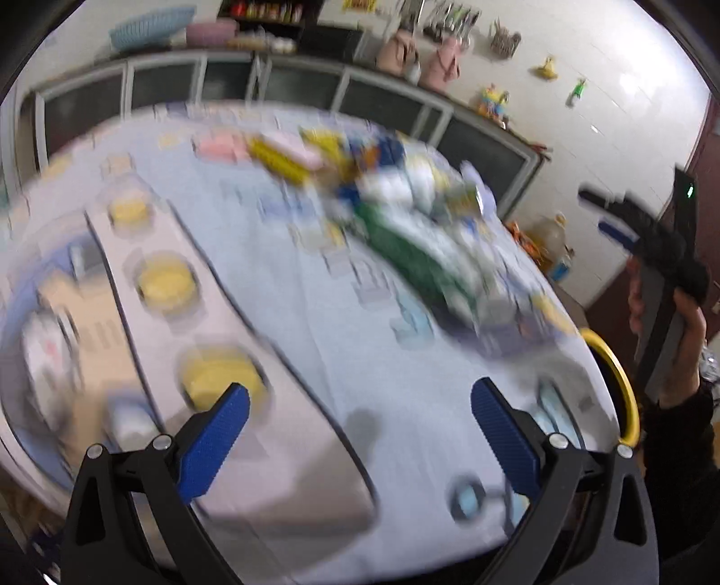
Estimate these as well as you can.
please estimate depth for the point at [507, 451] 75 millimeters
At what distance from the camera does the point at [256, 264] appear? 192 millimeters
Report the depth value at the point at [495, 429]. 88 millimeters
